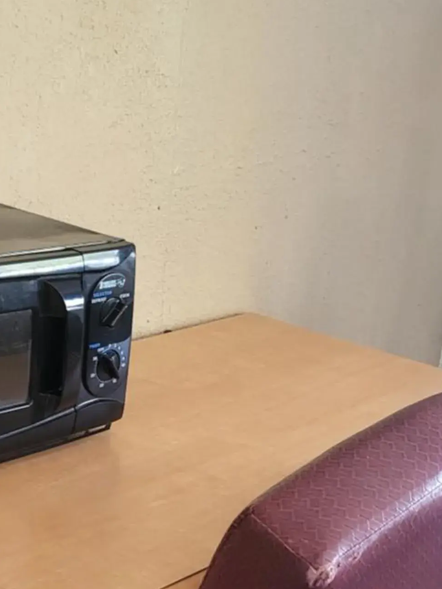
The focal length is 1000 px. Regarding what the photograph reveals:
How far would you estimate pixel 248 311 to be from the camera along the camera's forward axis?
200cm

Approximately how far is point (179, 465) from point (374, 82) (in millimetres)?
1152

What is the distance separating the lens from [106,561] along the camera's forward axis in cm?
99

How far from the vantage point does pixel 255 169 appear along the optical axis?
6.31ft

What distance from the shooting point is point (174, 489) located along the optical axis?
3.84ft

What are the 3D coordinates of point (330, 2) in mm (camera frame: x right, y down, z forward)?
(201, -537, 1973)

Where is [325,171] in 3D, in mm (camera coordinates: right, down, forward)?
(209, -242, 2084)

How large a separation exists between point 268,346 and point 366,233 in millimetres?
560

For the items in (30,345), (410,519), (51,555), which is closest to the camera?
(410,519)

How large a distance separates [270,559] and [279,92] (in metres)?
1.28

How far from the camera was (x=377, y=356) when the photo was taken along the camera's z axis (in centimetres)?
178

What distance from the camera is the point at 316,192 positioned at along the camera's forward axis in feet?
6.81

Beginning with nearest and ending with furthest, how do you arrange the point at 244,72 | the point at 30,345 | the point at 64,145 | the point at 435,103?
the point at 30,345 → the point at 64,145 → the point at 244,72 → the point at 435,103

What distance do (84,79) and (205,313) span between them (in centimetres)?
52

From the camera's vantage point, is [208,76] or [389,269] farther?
[389,269]

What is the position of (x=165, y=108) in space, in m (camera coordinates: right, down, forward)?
(-0.09, -0.30, 1.71)

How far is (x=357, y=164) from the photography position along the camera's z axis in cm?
215

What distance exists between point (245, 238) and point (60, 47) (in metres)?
0.57

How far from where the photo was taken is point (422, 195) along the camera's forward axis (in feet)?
7.75

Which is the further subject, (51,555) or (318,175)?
(318,175)

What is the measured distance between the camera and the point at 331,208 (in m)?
2.12

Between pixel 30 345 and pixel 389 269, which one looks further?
pixel 389 269

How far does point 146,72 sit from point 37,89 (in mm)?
229
